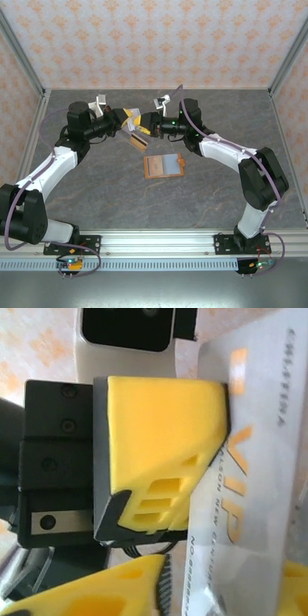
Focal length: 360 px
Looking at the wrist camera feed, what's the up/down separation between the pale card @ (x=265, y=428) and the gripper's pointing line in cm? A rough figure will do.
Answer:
up 4 cm
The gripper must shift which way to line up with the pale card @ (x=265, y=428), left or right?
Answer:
right
